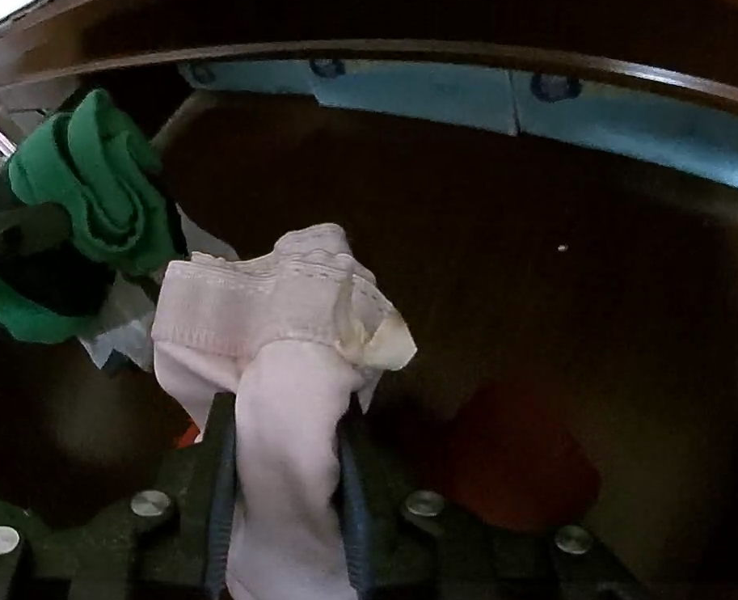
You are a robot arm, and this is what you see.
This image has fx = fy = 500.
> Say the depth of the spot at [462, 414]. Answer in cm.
18.4 cm
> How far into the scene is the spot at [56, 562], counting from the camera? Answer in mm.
60 mm
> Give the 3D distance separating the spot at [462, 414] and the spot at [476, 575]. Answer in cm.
12.0 cm
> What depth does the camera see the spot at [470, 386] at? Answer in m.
0.190 m
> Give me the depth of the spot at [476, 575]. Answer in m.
0.066 m
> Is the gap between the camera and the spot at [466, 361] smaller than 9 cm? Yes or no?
no
